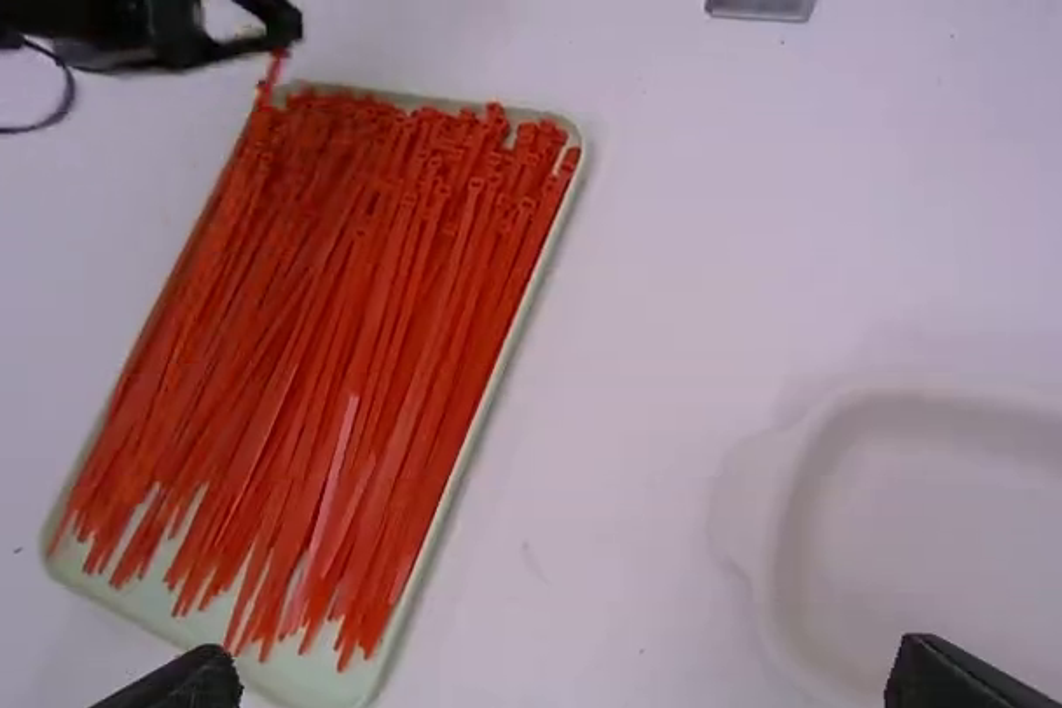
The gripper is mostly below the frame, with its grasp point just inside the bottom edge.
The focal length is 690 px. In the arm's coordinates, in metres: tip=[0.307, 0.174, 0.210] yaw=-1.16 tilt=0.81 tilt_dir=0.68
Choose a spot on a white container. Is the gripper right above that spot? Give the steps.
White container: pixel (769, 507)
Spot straight below the gripper: (709, 659)
Offset right in the image ≈ 0.033 m
Offset up in the image ≈ 0.062 m
Image right, in the arm's axes = (cos(yaw), sin(yaw)) = (cos(-1.16), sin(-1.16)) = (0.399, -0.917)
Image up, in the arm's axes = (-sin(yaw), cos(yaw)) = (0.917, 0.399)
Move = offset right × image right + offset up × image up = 0.033 × (0.399, -0.917) + 0.062 × (0.917, 0.399) = (0.070, -0.006) m
New position = tip + move = (0.307, 0.174) + (0.070, -0.006) = (0.377, 0.168) m
Length of the move = √(0.070² + (-0.006)²) = 0.070 m
Lined up (within 0.02 m)? 0.070 ≥ 0.02, so no
